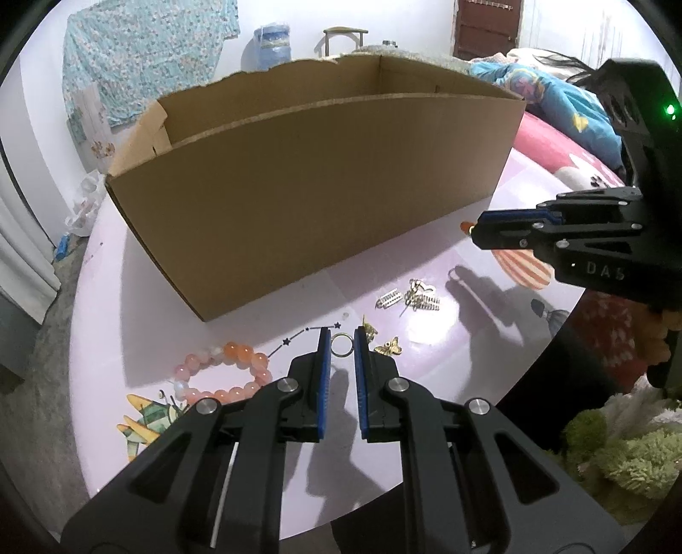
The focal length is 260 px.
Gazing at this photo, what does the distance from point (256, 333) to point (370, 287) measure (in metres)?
0.079

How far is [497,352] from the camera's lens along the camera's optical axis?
14.2 centimetres

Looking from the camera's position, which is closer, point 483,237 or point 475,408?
point 475,408

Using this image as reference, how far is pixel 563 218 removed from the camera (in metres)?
0.126

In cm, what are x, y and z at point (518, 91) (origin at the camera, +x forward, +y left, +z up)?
(44.2, -45.9, 46.9)

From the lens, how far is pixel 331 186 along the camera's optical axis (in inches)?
5.08

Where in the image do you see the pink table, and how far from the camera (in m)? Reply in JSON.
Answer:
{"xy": [426, 255], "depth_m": 0.190}

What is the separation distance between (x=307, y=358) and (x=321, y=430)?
0.034 meters

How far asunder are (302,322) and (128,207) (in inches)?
4.59

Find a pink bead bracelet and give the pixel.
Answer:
[222,375]

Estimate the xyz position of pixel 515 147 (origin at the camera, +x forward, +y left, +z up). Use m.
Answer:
(0.304, -0.266, 0.190)

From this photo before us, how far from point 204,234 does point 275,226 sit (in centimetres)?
3.7

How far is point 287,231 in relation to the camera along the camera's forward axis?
13.6cm

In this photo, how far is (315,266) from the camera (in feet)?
0.571

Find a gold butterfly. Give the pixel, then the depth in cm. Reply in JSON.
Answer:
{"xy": [390, 346], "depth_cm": 14.7}

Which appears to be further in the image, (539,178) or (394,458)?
(539,178)

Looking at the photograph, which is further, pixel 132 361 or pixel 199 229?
pixel 132 361

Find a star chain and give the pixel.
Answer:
(286, 341)

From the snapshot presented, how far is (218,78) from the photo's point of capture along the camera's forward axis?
4.439ft

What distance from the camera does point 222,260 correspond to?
127 millimetres

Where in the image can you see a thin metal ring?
(341, 355)

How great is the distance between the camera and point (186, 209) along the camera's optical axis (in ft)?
0.312
